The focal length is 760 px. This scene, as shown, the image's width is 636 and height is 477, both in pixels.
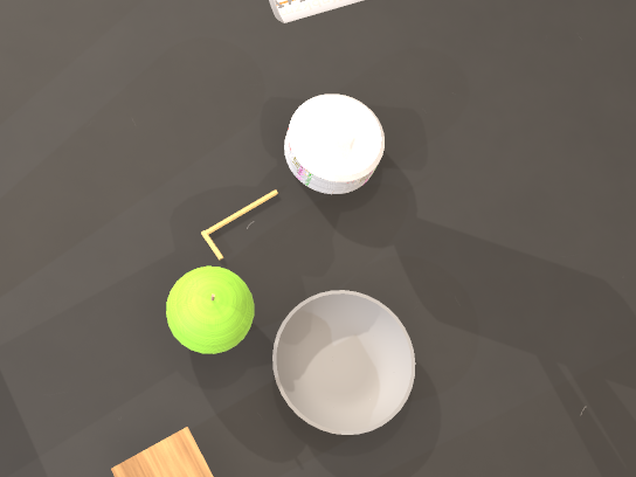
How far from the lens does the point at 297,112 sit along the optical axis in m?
0.66

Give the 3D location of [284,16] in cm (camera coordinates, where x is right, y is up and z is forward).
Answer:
(-2.6, 16.9, 58.2)

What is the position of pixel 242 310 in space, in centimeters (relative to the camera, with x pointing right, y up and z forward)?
(-5.7, -5.4, 56.8)

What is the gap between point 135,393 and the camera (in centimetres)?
58.6

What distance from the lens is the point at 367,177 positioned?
0.66 m

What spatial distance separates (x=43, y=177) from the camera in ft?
2.08

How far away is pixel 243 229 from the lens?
648 millimetres

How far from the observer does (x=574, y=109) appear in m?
0.75

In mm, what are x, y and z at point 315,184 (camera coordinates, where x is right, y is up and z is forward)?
(-3, 47, 658)

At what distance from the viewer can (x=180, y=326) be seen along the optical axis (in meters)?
0.56

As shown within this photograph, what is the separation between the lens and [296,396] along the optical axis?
1.951 feet

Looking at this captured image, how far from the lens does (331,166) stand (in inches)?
25.38
